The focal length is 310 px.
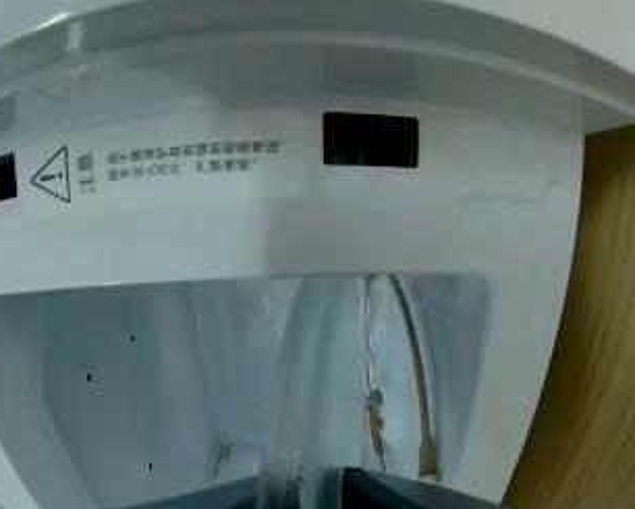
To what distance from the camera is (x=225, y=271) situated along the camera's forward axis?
0.074m

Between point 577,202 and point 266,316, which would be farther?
point 266,316

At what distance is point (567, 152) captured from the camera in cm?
7.4

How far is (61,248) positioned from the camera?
70 millimetres

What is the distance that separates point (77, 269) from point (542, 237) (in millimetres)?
125

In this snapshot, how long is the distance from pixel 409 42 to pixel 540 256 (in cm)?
6.5

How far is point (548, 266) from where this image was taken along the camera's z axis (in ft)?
0.256

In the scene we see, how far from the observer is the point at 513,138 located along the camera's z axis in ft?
0.238

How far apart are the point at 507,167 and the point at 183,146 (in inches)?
3.09

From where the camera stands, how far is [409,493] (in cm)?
7.0

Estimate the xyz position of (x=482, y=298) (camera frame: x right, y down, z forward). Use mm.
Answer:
(47, 11, 82)

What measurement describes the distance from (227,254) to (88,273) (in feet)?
0.124

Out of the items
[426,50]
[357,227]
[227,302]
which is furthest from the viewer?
[227,302]

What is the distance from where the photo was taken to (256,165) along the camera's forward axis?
0.071m

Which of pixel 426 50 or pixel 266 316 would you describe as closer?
pixel 426 50

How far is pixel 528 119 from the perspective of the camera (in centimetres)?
7.1

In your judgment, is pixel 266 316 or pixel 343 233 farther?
pixel 266 316

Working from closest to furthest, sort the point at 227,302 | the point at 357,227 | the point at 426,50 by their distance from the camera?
the point at 426,50
the point at 357,227
the point at 227,302

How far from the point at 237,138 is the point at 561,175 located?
8.5cm

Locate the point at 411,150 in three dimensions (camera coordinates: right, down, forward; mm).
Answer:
(22, -25, 73)

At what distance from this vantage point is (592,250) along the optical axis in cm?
7.9

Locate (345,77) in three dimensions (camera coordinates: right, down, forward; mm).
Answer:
(5, -38, 65)

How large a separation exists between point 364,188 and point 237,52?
0.039m
